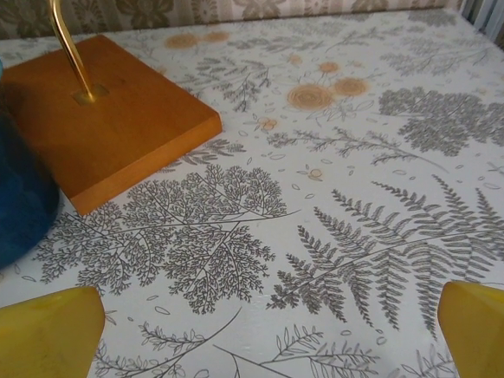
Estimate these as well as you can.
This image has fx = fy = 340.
**left or right of the jaws: the blue mug**
Left

